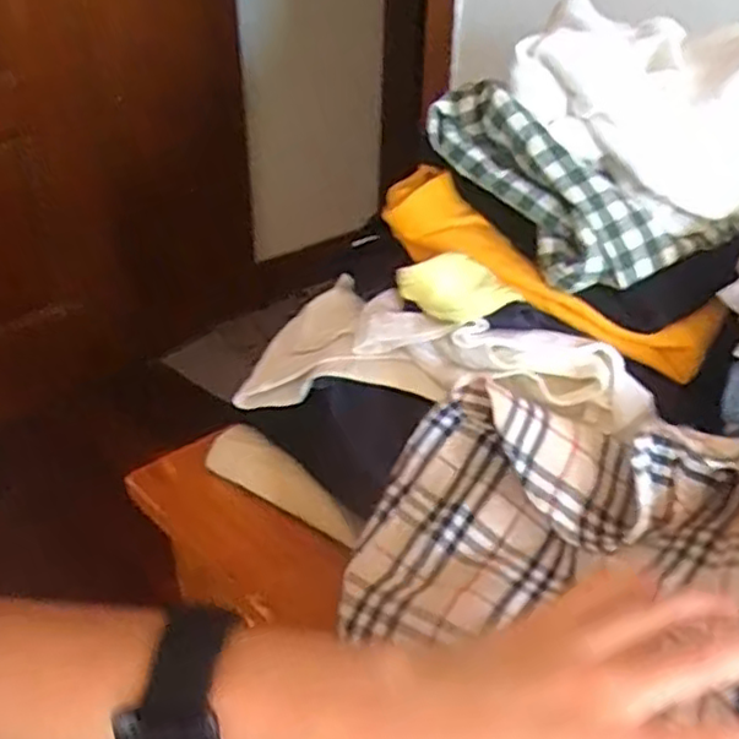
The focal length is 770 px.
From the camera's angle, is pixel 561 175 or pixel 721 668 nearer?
pixel 721 668

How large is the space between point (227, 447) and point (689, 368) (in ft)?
0.92

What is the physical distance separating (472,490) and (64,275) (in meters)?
1.01

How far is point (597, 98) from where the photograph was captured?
0.41 metres

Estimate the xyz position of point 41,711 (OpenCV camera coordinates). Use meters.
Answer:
(-0.109, 0.114, 0.257)

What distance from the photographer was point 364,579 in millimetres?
359

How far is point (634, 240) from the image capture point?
0.40 m

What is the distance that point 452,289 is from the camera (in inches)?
16.43

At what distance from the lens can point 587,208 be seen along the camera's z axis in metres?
0.40

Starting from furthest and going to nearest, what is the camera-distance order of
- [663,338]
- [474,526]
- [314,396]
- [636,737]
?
[314,396], [663,338], [474,526], [636,737]

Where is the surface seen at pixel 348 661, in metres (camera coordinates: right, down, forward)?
(-0.007, 0.100, 0.263)

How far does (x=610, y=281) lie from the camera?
16.02 inches

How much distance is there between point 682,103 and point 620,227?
99 mm

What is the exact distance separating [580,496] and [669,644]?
0.375 ft

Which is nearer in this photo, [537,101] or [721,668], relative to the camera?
[721,668]

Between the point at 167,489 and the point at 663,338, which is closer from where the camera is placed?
the point at 663,338

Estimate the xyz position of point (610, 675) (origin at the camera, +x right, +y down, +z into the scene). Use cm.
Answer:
(8.1, 10.3, 25.4)

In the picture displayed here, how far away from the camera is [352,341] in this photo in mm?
462

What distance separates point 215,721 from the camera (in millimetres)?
257

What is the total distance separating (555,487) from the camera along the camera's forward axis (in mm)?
368

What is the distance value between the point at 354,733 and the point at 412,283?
0.762ft

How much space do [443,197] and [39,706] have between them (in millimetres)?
327

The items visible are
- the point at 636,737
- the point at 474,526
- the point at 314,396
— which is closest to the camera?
the point at 636,737
